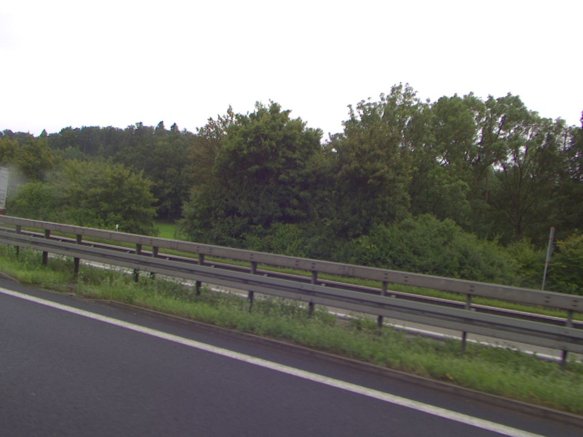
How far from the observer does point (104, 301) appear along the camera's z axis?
9.00 metres

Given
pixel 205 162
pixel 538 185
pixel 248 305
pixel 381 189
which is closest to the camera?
pixel 248 305

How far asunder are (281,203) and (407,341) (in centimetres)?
2227

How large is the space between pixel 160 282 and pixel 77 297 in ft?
7.00

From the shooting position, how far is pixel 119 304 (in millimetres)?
8822

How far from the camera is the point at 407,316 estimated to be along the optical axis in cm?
717

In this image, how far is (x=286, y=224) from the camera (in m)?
28.4

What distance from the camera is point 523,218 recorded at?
5322 centimetres

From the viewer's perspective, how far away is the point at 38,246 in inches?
461

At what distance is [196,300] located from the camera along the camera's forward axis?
922 centimetres

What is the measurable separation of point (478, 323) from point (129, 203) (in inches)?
1439

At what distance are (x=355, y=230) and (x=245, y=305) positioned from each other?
17700 mm

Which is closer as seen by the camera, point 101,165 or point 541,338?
point 541,338

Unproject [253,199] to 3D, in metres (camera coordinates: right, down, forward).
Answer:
(-2.46, -1.17, 29.42)

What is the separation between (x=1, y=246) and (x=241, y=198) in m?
16.6

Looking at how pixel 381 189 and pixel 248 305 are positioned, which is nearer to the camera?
pixel 248 305

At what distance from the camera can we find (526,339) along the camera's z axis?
21.0 feet

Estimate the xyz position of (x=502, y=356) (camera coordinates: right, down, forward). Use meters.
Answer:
(3.24, 2.04, 7.07)

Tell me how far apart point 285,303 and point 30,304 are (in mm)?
4783

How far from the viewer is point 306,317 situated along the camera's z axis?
819 centimetres

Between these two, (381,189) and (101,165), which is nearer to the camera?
(381,189)

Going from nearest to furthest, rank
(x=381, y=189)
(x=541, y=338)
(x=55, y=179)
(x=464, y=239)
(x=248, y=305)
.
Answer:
(x=541, y=338) → (x=248, y=305) → (x=464, y=239) → (x=381, y=189) → (x=55, y=179)

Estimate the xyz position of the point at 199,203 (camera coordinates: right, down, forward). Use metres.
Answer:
(-6.10, -0.94, 30.72)
